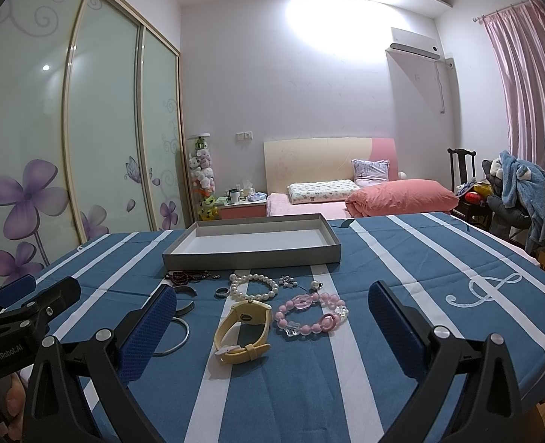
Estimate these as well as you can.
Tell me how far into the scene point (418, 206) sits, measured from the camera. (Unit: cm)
Approximately 120.5 cm
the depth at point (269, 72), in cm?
Approximately 213.8 cm
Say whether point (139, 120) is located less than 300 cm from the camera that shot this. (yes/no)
Yes
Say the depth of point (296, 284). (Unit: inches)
Approximately 13.4 in
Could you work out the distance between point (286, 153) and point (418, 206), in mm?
Approximately 1484 mm
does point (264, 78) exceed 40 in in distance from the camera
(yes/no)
Yes
